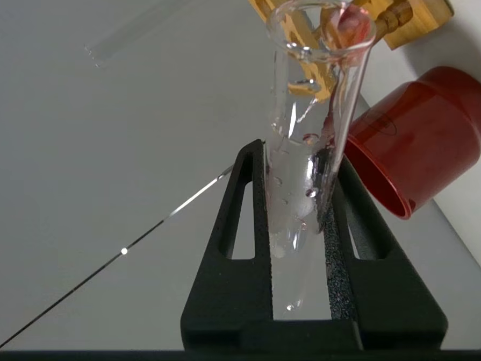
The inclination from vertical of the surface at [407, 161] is 12 deg.
